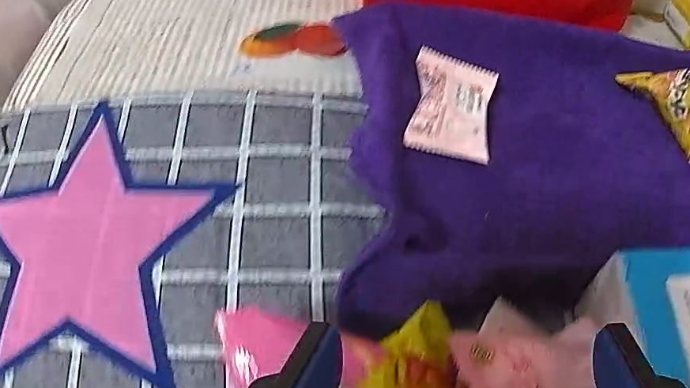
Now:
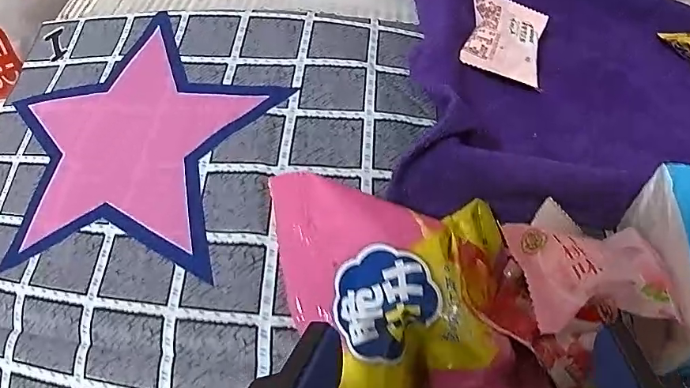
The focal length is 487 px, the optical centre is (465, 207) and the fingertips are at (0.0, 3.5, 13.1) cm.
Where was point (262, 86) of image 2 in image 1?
[207, 183]
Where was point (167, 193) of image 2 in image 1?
[125, 305]
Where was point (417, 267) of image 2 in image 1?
out of view
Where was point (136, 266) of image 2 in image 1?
[105, 384]
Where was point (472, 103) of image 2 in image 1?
[417, 193]
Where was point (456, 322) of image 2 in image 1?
out of view
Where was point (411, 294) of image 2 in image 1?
out of view
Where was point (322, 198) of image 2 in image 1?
[267, 330]
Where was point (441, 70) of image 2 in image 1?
[384, 157]
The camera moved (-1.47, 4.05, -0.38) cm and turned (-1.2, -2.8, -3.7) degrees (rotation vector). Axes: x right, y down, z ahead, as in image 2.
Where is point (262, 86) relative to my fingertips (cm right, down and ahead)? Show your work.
In image 1: (207, 183)
Lens distortion: too large to triangulate
Depth by eye ~ 25.2 cm
Right of the camera ~ -11.5 cm
Down from the camera ~ -6.8 cm
Offset = (right, down, depth) - fingertips = (-11.5, -6.8, 25.2) - (0.0, 3.5, 13.1) = (-11.5, -10.3, 12.1) cm
Would the fingertips close on that exact spot? no
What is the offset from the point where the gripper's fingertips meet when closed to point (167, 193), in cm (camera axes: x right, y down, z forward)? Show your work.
In image 1: (125, 305)
Lens distortion: too large to triangulate
Depth by eye ~ 20.5 cm
Right of the camera ~ -14.6 cm
Down from the camera ~ -0.7 cm
Offset = (right, down, depth) - fingertips = (-14.6, -0.7, 20.5) - (0.0, 3.5, 13.1) = (-14.6, -4.2, 7.4) cm
Would the fingertips close on that exact spot? no
